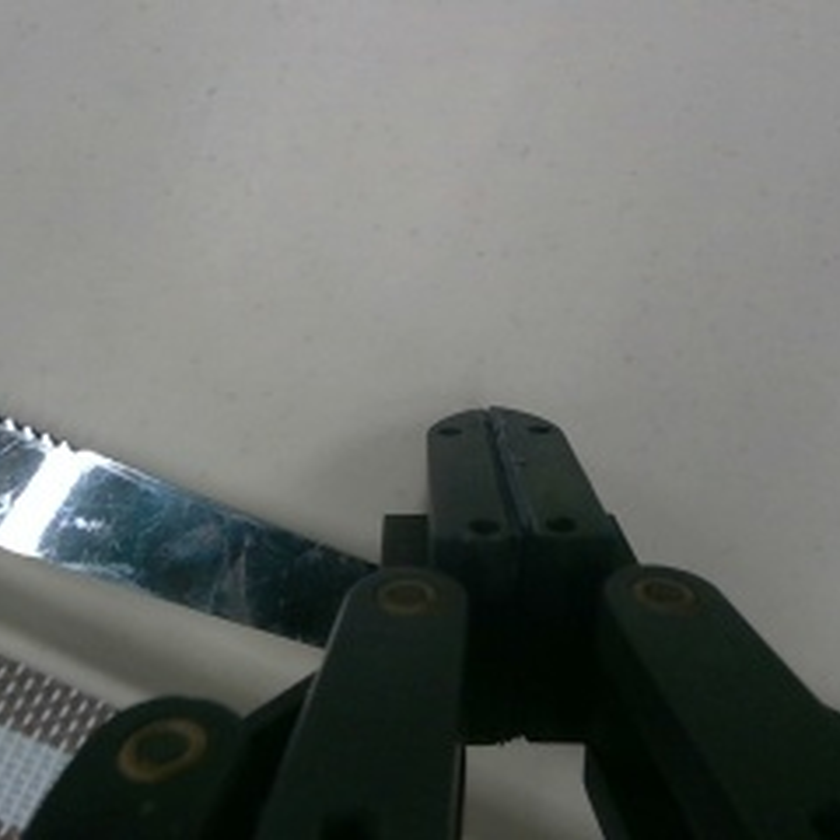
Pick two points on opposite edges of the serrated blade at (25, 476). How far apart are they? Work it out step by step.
Actual size ≈ 1.5 cm
Endpoints: (0, 543), (41, 435)
Size in pixels = √((41 − 0)² + (543 − 435)²) = 116 px
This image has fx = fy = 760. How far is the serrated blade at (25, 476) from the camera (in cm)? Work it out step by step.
Depth = focal length × actual size / size in pixels = 760 × 1.5 / 116 = 9.8 cm
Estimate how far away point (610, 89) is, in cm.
11.9
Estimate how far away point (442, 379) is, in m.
0.113
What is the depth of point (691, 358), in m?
0.119
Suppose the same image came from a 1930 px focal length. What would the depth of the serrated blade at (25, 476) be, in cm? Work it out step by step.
Depth = focal length × actual size / size in pixels = 1930 × 1.5 / 116 = 25.0 cm
